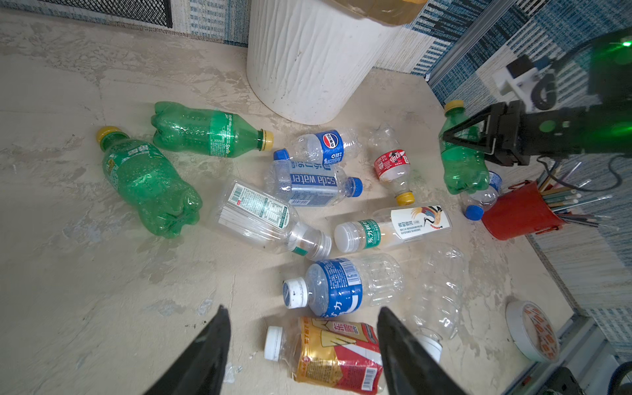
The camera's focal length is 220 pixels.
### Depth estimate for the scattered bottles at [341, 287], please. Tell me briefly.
260 millimeters from the camera.

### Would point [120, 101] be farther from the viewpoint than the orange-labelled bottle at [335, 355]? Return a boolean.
True

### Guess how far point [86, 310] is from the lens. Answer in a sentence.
It's 221 millimeters away.

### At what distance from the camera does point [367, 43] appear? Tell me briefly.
Close to 310 millimeters.

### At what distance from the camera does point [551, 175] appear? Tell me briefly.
439 millimeters, roughly.

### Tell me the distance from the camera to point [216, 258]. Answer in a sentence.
The camera is 284 millimeters from point [216, 258].

